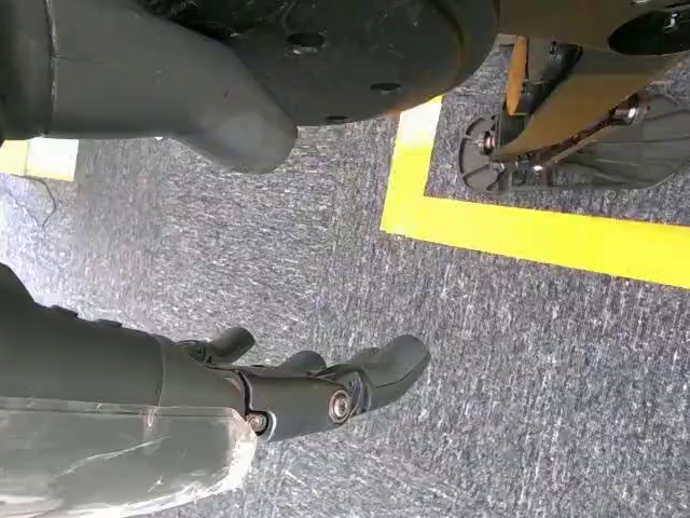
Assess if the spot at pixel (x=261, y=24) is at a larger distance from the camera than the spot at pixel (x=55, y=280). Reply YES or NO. NO.
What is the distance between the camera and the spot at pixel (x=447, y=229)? 621 mm.
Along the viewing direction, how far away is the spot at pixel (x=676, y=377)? 476 mm.
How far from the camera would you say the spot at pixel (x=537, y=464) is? 542 mm.
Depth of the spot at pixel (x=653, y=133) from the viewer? 486 mm.
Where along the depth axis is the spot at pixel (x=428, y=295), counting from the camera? 631 mm.
